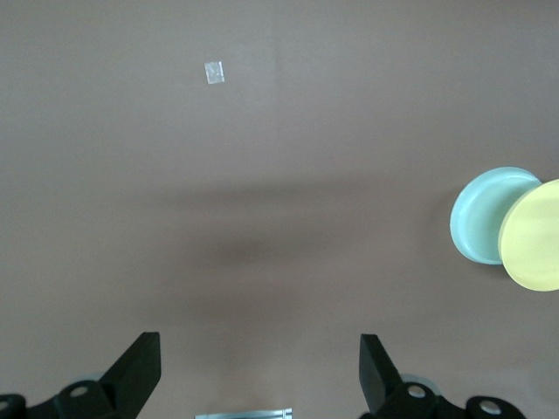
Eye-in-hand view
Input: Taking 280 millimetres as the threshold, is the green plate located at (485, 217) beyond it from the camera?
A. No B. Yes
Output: B. Yes
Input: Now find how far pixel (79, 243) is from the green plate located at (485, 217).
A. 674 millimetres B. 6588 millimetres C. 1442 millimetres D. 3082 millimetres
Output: A. 674 millimetres
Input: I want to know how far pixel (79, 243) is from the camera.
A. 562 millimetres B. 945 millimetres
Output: A. 562 millimetres
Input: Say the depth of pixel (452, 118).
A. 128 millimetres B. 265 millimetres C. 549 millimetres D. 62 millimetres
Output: C. 549 millimetres
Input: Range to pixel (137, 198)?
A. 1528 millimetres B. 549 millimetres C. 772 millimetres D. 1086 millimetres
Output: B. 549 millimetres
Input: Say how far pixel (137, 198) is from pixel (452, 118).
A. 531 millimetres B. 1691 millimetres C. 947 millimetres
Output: A. 531 millimetres
